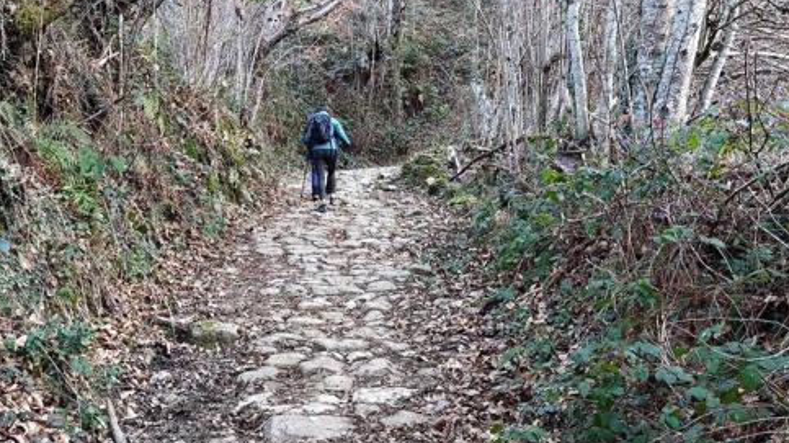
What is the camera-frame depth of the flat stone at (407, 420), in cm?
498.0
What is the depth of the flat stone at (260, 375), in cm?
578.1
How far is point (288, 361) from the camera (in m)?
6.074
